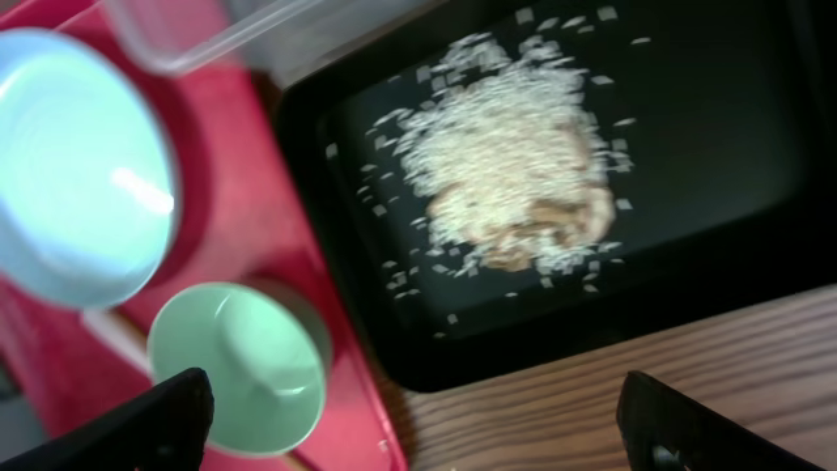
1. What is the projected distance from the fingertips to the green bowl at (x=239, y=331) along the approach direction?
The green bowl at (x=239, y=331) is 6.9 in ahead.
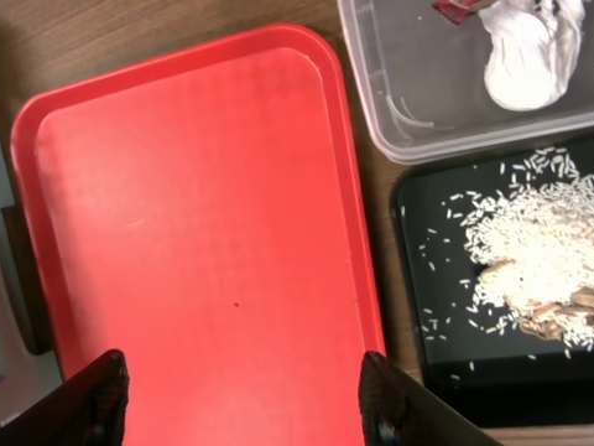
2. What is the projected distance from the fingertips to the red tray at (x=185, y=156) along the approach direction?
The red tray at (x=185, y=156) is 10.2 in ahead.
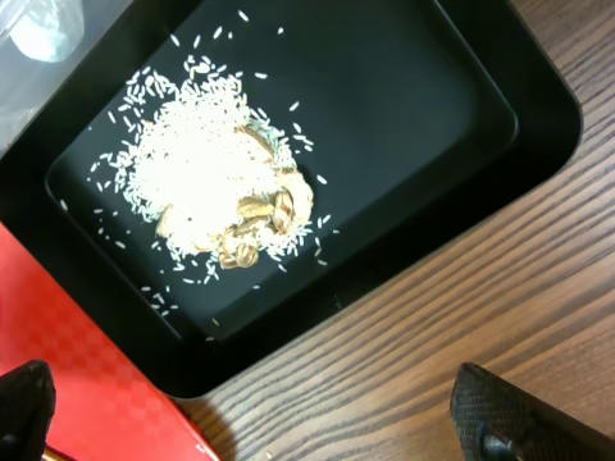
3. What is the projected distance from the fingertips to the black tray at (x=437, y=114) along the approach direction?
The black tray at (x=437, y=114) is 6.2 in ahead.
